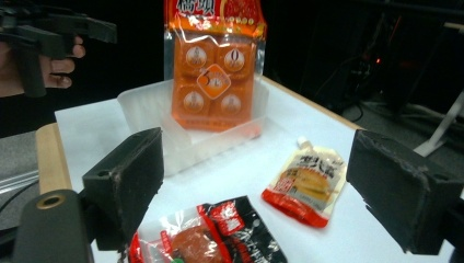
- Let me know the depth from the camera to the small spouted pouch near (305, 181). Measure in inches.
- 13.6 in
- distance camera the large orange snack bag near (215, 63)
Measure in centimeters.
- 42.6 cm
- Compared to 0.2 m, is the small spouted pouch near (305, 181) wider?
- No
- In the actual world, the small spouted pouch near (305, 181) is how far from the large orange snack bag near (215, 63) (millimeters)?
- 252 mm
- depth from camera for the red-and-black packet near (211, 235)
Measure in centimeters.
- 27.2 cm
